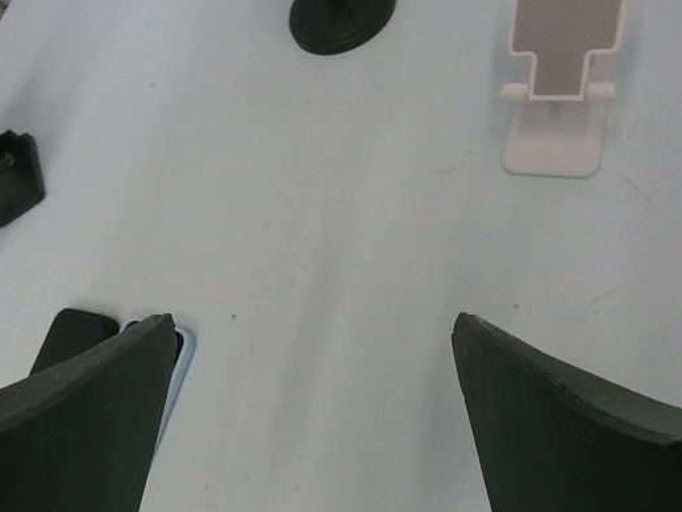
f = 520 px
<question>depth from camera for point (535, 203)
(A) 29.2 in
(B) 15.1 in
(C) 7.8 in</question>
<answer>(B) 15.1 in</answer>
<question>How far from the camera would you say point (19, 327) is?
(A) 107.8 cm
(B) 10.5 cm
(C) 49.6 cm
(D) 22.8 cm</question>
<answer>(C) 49.6 cm</answer>
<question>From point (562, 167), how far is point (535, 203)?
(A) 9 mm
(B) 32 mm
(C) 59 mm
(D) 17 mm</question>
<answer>(B) 32 mm</answer>
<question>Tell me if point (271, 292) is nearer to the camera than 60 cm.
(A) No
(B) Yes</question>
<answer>(B) Yes</answer>
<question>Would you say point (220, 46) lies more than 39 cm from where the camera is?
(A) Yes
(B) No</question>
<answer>(A) Yes</answer>
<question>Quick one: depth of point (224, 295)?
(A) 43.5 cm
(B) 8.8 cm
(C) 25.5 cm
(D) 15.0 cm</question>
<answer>(A) 43.5 cm</answer>
